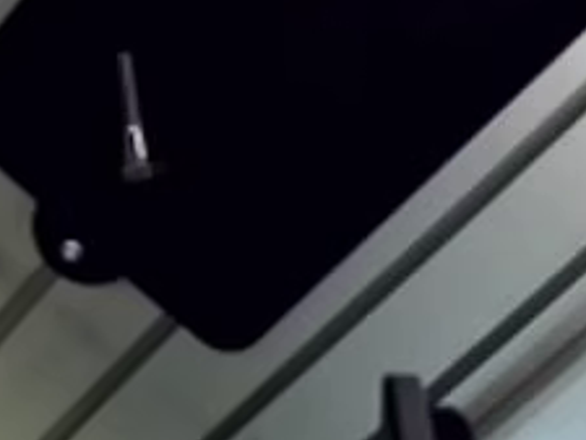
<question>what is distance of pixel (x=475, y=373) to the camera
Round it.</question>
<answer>16 inches</answer>
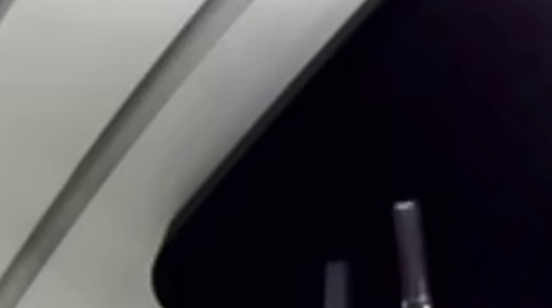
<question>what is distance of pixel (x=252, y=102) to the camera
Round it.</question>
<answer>7 inches</answer>
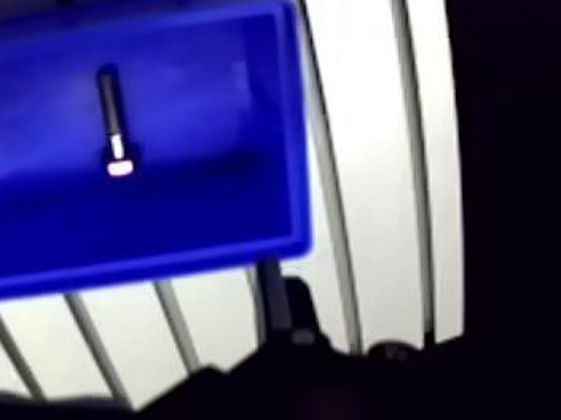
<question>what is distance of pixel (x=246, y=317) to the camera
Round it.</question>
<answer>14 inches</answer>
